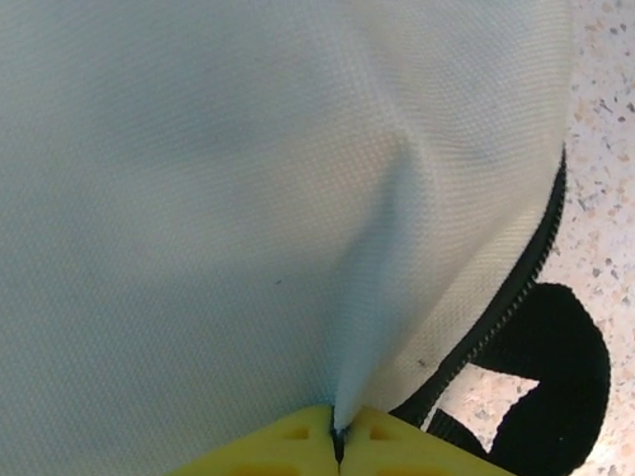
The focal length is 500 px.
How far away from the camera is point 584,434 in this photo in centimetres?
10.0

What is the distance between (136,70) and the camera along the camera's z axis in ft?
0.372

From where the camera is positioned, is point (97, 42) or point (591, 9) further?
point (591, 9)

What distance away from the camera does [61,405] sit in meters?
0.107

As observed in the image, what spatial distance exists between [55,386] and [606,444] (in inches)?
5.48

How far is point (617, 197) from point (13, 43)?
0.161 metres

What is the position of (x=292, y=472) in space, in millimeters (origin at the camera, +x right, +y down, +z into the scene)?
(-3, 33, 69)

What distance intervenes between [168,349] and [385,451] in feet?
0.183

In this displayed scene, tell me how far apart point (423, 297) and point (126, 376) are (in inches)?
2.59

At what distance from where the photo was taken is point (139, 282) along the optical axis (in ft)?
0.357

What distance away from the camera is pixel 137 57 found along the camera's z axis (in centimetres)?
11.4

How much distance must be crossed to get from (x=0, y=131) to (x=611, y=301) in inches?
6.35

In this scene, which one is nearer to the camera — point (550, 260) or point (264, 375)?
point (264, 375)

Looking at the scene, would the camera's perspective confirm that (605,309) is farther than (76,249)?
Yes

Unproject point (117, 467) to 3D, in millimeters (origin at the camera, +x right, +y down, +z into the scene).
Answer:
(-44, 51, 108)

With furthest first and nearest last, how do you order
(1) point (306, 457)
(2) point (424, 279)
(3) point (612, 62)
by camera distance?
(3) point (612, 62) > (2) point (424, 279) > (1) point (306, 457)

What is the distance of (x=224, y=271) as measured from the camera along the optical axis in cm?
10.7

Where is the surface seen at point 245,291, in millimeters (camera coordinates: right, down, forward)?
(-15, 11, 106)

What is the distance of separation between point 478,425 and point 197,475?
3.45 inches

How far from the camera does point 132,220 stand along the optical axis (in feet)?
0.364

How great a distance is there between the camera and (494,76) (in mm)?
107

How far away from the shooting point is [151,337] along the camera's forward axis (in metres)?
0.108

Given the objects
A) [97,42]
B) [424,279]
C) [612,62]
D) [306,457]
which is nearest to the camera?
[306,457]
